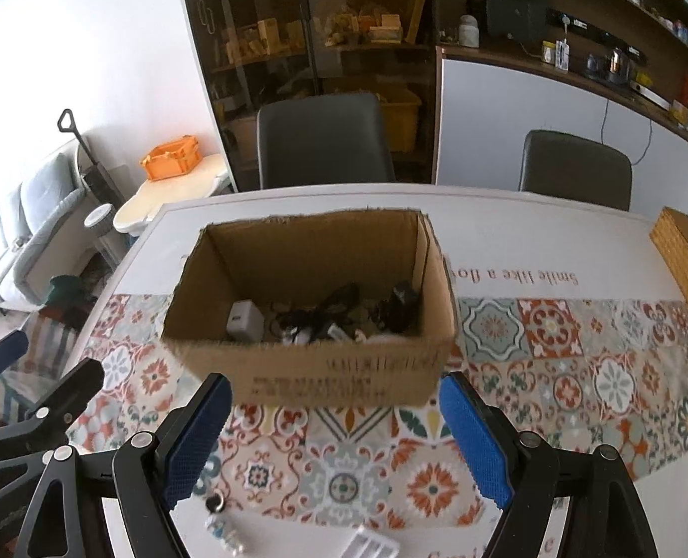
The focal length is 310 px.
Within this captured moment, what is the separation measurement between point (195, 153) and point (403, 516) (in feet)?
5.52

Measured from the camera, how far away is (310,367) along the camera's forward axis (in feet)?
0.75

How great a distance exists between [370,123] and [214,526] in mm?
942

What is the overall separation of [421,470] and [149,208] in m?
1.43

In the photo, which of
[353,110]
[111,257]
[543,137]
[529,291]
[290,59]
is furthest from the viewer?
[111,257]

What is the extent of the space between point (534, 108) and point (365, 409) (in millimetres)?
1048

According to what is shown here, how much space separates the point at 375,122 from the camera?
81.2 cm

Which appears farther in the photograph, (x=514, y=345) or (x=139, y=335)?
(x=139, y=335)

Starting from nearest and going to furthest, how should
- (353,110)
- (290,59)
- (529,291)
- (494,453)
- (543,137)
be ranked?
(494,453)
(529,291)
(543,137)
(353,110)
(290,59)

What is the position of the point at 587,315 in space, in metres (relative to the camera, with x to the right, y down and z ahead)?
(0.371, 0.049, 0.361)

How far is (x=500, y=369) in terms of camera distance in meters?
0.33

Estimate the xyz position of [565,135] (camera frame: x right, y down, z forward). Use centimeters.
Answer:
(51.3, -33.8, 52.1)

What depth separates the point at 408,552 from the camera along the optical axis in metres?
0.20

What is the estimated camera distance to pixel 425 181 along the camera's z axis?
1230 mm

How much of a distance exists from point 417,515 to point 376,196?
0.53 m

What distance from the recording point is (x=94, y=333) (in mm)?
415

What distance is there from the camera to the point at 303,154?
860 millimetres

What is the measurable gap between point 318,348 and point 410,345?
0.203 ft

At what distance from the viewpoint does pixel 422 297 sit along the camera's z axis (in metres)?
0.33

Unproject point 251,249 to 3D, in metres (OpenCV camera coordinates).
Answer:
(-0.102, -0.033, 0.332)

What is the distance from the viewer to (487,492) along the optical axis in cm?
6.5

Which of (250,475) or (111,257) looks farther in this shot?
(111,257)

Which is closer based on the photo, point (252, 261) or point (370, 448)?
point (370, 448)
